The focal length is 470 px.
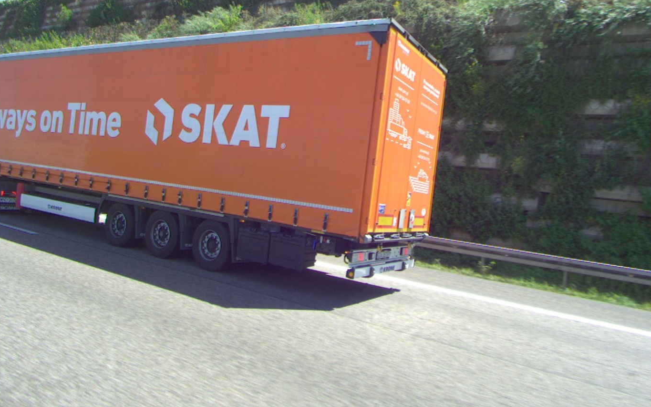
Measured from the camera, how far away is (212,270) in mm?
8442

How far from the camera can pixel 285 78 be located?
744 centimetres

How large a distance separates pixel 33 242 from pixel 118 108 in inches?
117

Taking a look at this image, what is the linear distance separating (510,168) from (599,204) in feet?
9.24

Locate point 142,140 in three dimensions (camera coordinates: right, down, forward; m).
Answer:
(-3.57, -1.19, 9.22)

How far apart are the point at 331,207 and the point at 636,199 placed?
11018 mm

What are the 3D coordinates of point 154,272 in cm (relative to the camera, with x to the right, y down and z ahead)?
(-272, 106, 752)

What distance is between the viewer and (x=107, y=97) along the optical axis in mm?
9878

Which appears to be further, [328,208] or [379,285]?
[379,285]

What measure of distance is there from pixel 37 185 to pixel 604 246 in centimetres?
1549

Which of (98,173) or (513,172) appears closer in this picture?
(98,173)

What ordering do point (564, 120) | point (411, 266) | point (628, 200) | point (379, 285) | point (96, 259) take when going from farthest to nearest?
point (564, 120), point (628, 200), point (379, 285), point (96, 259), point (411, 266)

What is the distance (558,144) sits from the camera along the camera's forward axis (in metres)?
14.0

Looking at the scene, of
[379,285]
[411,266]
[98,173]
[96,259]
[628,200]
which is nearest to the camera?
[411,266]

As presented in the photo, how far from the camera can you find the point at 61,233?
34.8 feet

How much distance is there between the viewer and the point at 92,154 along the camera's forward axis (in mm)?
10063

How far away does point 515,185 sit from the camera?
1513 centimetres

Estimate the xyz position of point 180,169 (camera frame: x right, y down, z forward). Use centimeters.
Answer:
(-265, -60, 862)

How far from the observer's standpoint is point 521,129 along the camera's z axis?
15.3 m

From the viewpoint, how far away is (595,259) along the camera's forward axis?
510 inches

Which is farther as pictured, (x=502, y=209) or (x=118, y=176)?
(x=502, y=209)

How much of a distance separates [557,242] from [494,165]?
3216 mm

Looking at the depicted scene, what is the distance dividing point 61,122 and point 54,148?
603mm
